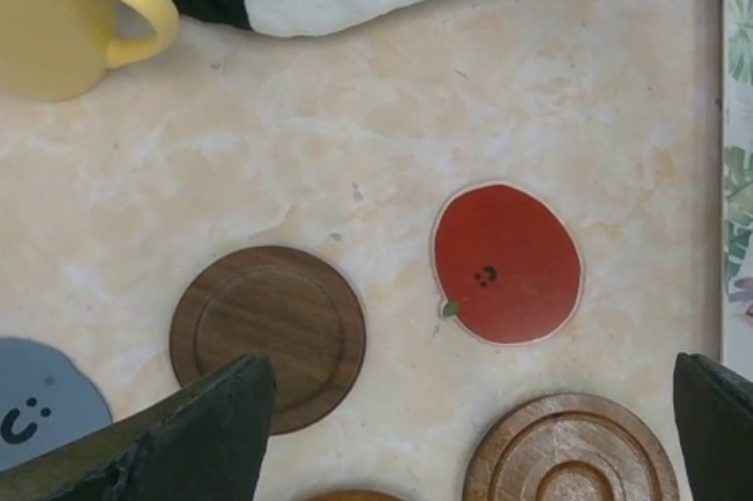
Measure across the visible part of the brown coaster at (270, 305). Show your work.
True size: about 8.9 cm
Edges: (188, 288), (356, 378)
Apparent size = sqrt((356 - 188)^2 + (378 - 288)^2) = 191 px
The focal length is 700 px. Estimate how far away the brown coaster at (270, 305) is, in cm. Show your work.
Depth = focal length * true size / apparent size = 700 * 8.9 / 191 = 32.6 cm
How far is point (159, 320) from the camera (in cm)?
32.8
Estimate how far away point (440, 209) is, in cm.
36.8
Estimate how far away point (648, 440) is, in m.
0.356
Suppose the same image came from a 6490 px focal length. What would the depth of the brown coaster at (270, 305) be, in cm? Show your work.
Depth = focal length * true size / apparent size = 6490 * 8.9 / 191 = 302.4 cm
